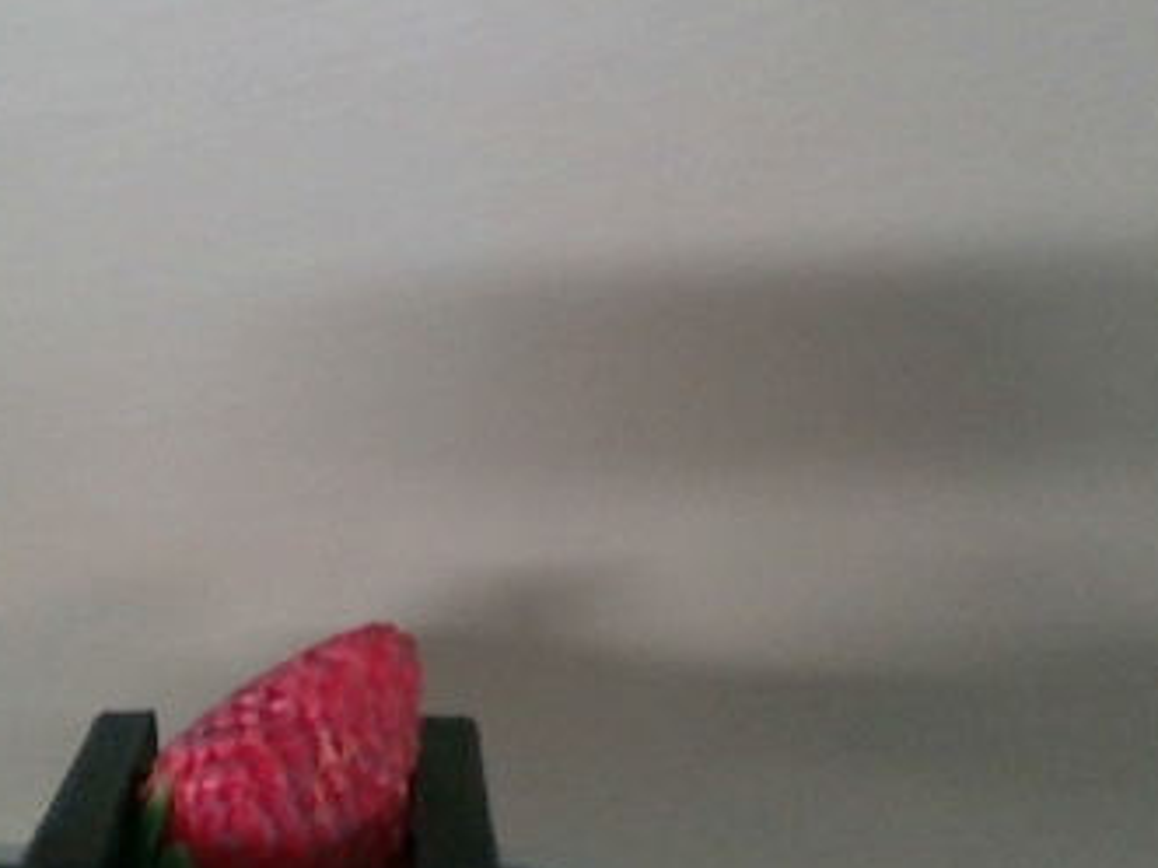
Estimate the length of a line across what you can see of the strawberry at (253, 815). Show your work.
True size: about 2.6 cm
Edges: (145, 815), (411, 815)
Size in pixels = 411 - 145 = 266 px
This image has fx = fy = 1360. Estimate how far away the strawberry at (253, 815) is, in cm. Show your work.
Distance from the camera = focal length * true size / size in pixels = 1360 * 2.6 / 266 = 13.3 cm
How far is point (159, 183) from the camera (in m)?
0.199
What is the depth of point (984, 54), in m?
0.177
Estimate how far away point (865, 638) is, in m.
0.190
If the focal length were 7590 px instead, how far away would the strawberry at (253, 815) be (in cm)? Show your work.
Distance from the camera = focal length * true size / size in pixels = 7590 * 2.6 / 266 = 74.2 cm
